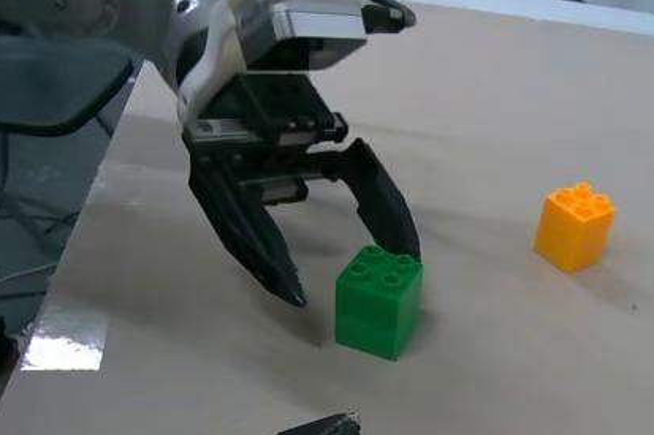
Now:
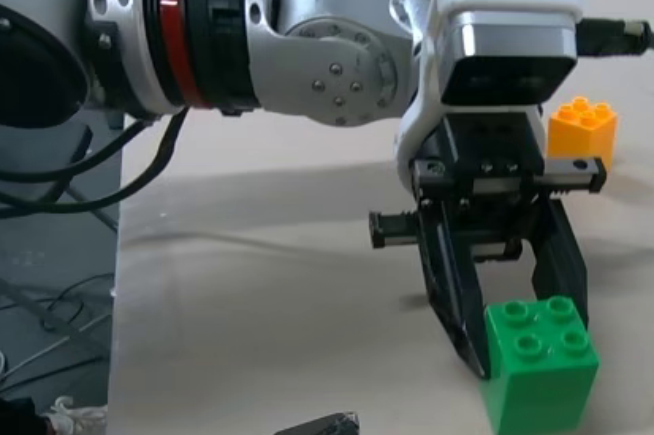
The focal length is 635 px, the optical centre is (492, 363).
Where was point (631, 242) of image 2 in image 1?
[591, 348]
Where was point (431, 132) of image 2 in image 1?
moved
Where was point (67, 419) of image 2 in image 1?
hidden
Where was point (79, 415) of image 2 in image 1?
hidden
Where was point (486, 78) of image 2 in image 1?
moved
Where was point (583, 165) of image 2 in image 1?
moved
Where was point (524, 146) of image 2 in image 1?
moved
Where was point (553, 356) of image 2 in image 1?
moved
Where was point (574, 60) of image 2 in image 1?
moved
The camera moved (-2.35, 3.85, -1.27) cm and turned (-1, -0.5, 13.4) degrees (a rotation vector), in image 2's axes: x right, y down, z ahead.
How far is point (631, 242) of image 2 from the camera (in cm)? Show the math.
Match in image 1: (591, 348)
Lens distortion: small
Corrected for the turn = (591, 348) rotated by (1, 0.5, -13.4) degrees = (589, 314)
Disparity in y = 314 − 242 = 72 px
Pixels from centre = 314 − 363 = -49 px
Depth = (focal length × move down − pixels from centre × move ahead) ÷ disparity = (635 × 3.85 − (-49) × (-1.27)) ÷ 72 = (2444.75 − 62.23) ÷ 72 = 2382.52 ÷ 72 = 33.1 cm
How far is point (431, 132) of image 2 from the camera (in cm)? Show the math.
Match in image 1: it moved, so can't triangulate
Estimated depth ≈ 24.2 cm
